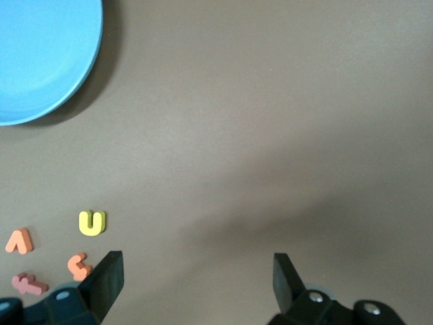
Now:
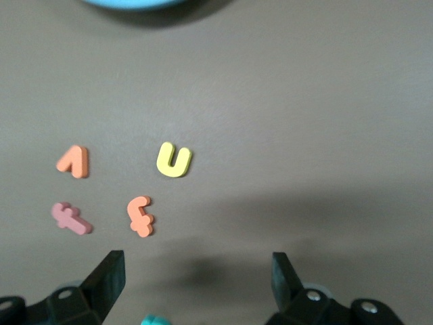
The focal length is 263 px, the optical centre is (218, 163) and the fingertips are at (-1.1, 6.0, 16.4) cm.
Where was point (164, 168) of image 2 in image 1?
[86, 230]
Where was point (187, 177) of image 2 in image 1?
[106, 232]
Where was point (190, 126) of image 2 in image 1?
[98, 194]
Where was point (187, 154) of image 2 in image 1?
[99, 216]
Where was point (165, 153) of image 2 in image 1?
[83, 219]
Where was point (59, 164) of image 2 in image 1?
[8, 247]
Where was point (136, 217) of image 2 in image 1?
[76, 271]
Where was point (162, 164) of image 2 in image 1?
[83, 228]
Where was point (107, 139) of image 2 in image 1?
[39, 218]
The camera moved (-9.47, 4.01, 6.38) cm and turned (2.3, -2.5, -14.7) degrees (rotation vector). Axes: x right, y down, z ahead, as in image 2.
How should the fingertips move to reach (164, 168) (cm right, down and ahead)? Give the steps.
Match in image 1: (86, 230)
Lens distortion: small
Without the rotation = (86, 230) rotated by (-2.3, 2.5, 14.7) degrees = (85, 206)
Shift in x = 85 - 164 = -79 px
Pixels from centre = 85 - 218 = -133 px
Depth = (focal length * move right - pixels from centre * move ahead) / shift = (263 * (-9.47) - (-133) * 6.38) / (-79) = (-2490.61 - (-848.54)) / (-79) = -1642.07 / (-79) = 20.8 cm
Right of the camera = (x - centre x) * depth / focal length = (164 - 218) * 20.8 / 263 = -4.3 cm
Down from the camera = (y - centre y) * depth / focal length = (168 - 163) * 20.8 / 263 = 0.4 cm
Offset = (right, down, depth) - fingertips = (-4.3, 0.4, 20.8) - (-1.1, 6.0, 16.4) = (-3.2, -5.6, 4.4) cm
Between the fingers? no
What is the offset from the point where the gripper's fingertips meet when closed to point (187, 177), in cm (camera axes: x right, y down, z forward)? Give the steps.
Match in image 1: (106, 232)
Lens distortion: small
Without the rotation = (106, 232) rotated by (-2.3, 2.5, 14.7) degrees = (103, 213)
Shift in x = 103 - 187 = -84 px
Pixels from centre = 103 - 218 = -115 px
Depth = (focal length * move right - pixels from centre * move ahead) / shift = (263 * (-9.47) - (-115) * 6.38) / (-84) = (-2490.61 - (-733.7)) / (-84) = -1756.91 / (-84) = 20.9 cm
Right of the camera = (x - centre x) * depth / focal length = (187 - 218) * 20.9 / 263 = -2.5 cm
Down from the camera = (y - centre y) * depth / focal length = (177 - 163) * 20.9 / 263 = 1.1 cm
Offset = (right, down, depth) - fingertips = (-2.5, 1.1, 20.9) - (-1.1, 6.0, 16.4) = (-1.4, -4.9, 4.5) cm
Between the fingers? no
